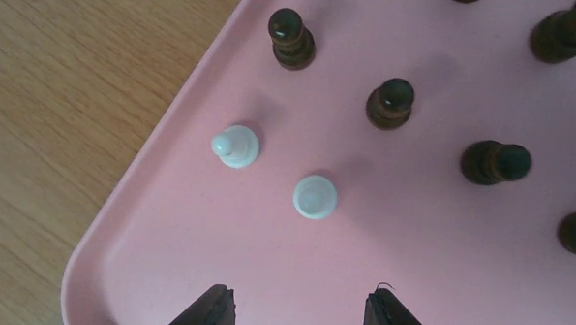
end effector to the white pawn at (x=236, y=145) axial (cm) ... 5.4
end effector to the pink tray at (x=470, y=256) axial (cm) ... 3.9
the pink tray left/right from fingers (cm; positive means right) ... 6.0
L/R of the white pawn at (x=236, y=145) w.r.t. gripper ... left
